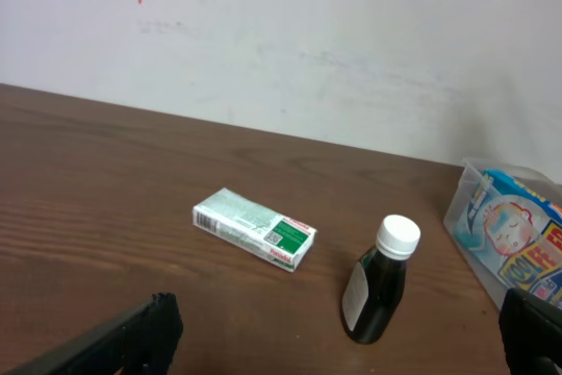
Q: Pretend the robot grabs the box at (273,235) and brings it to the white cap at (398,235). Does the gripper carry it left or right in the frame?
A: right
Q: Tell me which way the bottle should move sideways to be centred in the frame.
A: left
